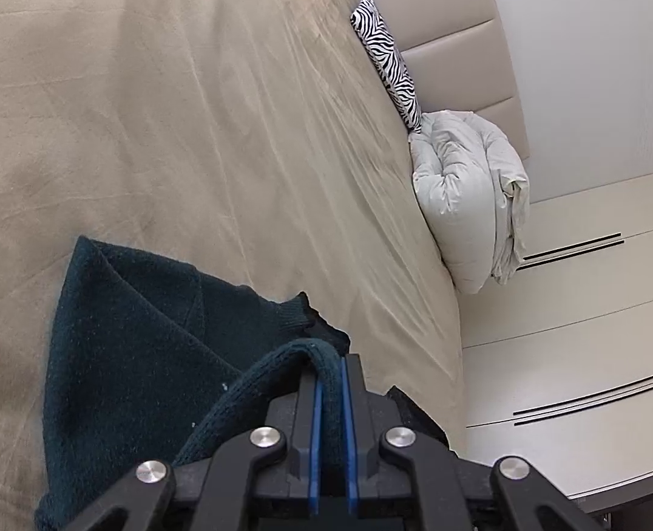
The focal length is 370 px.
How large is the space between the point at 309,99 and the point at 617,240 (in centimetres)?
228.2

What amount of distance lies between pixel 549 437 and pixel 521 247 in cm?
101.5

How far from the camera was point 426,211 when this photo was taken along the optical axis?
4.018ft

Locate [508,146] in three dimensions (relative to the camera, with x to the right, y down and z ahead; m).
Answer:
(0.706, -0.461, 1.268)

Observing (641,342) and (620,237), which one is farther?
(620,237)

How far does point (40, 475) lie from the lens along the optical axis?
0.104 metres

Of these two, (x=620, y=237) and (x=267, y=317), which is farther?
(x=620, y=237)

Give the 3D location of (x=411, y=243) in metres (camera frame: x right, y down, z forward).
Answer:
(0.221, -0.058, 0.951)

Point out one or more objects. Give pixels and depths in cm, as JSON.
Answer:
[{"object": "white bundled duvet", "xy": [474, 192], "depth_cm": 117.1}, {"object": "beige bed sheet", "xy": [85, 89], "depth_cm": 16.8}, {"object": "dark teal knitted garment", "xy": [134, 369], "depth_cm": 16.2}, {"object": "zebra-print pillow", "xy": [389, 59], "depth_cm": 127.4}]

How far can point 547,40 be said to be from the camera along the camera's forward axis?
1.410 m

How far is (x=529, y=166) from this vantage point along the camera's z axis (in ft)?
6.802

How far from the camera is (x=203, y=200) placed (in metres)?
0.262

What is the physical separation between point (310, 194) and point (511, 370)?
1.834 meters

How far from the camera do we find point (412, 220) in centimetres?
104.7

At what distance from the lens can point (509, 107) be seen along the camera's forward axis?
1644 millimetres

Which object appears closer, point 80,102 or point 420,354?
point 80,102

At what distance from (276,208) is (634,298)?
2.217 meters

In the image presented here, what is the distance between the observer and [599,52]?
4.505 feet
